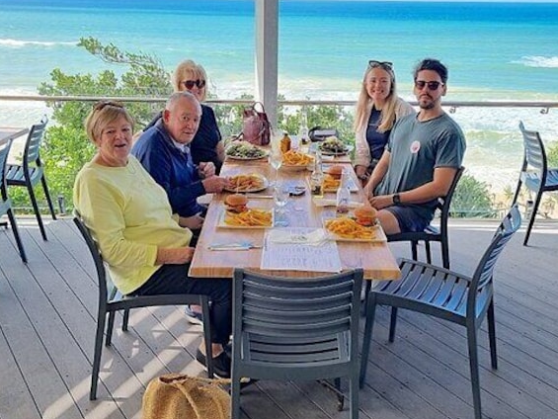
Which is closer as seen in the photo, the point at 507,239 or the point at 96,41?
the point at 507,239

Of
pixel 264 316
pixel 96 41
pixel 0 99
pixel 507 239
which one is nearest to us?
pixel 264 316

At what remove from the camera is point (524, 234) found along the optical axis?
14.1 feet

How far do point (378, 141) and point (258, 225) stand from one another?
1.73 metres

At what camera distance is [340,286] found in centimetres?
177

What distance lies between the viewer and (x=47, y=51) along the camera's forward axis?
2360cm

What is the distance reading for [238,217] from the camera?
231 cm

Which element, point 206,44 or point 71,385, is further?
point 206,44

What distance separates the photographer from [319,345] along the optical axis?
2002 mm

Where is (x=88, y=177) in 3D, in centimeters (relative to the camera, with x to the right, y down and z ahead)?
(-73, -12, 217)

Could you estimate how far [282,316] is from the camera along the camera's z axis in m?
1.81

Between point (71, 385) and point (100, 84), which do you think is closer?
point (71, 385)

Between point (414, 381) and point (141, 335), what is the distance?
136cm

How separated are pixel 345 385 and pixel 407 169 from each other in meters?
1.21

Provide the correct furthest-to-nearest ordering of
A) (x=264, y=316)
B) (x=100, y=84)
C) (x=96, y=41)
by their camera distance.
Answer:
(x=96, y=41), (x=100, y=84), (x=264, y=316)

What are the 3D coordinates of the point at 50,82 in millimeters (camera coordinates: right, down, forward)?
(-8555, -4764, 21230)

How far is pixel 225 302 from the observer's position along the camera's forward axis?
241cm

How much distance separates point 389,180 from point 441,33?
914 inches

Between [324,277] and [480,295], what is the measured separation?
3.21 ft

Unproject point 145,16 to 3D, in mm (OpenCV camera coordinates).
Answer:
(-5993, -8683, 25313)

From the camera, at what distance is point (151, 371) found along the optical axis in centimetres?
263

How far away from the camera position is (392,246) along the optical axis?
13.5 feet

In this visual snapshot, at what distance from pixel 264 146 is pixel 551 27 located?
2484cm
